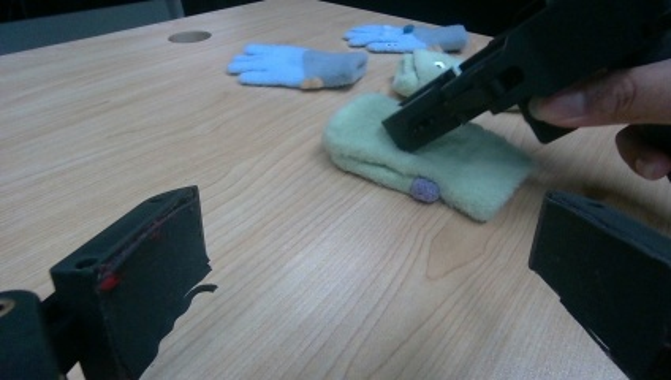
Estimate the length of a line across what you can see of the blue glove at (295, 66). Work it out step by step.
Actual size ≈ 12.7 cm
Opposite edges: (232, 63), (364, 71)
Apparent size = √((364 - 232)² + (71 - 63)²) = 132 px
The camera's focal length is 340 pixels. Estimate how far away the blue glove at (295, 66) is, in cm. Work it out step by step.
Distance = focal length × actual size / apparent size = 340 × 12.7 / 132 = 32.7 cm
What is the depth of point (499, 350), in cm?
12.7
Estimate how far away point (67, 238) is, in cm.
16.6
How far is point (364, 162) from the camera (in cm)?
20.0
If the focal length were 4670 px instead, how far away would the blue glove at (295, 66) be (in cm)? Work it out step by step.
Distance = focal length × actual size / apparent size = 4670 × 12.7 / 132 = 449.3 cm
